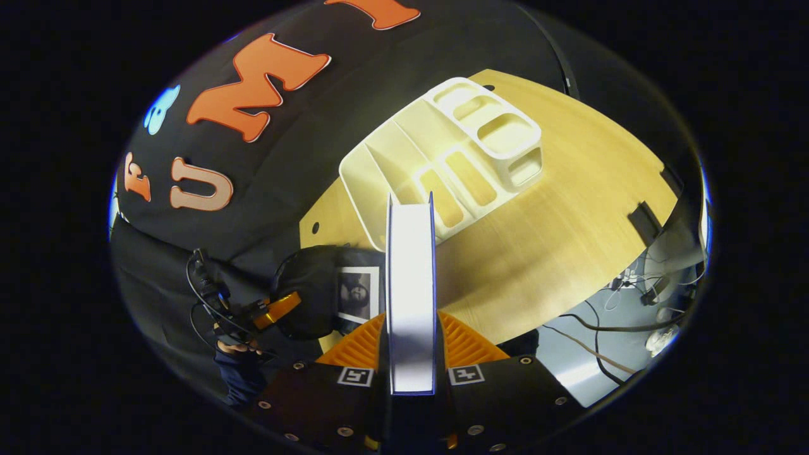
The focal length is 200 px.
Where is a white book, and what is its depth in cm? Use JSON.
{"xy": [411, 321], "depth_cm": 12.6}
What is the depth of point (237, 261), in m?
0.83
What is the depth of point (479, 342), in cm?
9.3
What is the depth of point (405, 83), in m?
0.46
